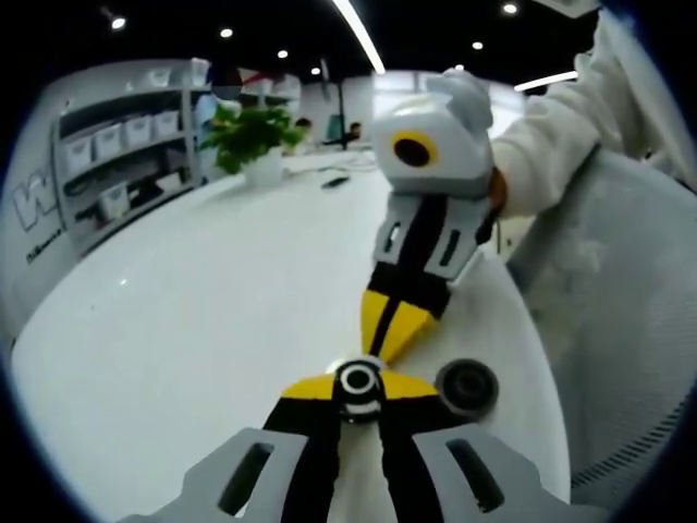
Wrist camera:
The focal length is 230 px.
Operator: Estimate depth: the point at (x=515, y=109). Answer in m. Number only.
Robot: 3.200
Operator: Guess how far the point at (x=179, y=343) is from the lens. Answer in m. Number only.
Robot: 0.161
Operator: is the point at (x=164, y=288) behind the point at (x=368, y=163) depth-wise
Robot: Nope
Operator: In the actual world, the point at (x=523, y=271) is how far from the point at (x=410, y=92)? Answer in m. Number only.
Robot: 5.199
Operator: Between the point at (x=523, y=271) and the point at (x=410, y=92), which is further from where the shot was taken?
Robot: point at (x=410, y=92)
